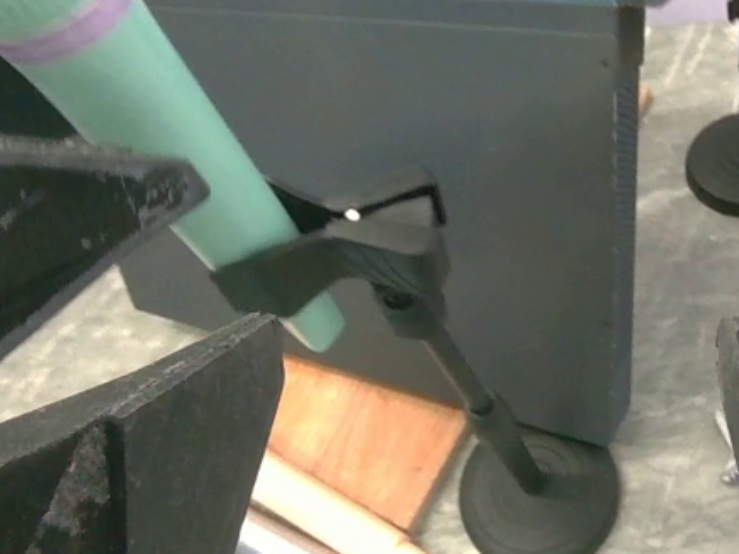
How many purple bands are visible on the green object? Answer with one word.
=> One
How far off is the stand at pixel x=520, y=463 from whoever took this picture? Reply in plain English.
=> Relative to the camera, the stand at pixel x=520, y=463 sits at a depth of 44.3 centimeters.
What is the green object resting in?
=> The black clip on top of the stand
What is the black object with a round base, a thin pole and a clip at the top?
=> It is a small black stand with a clip holder, like a desktop microphone stand.
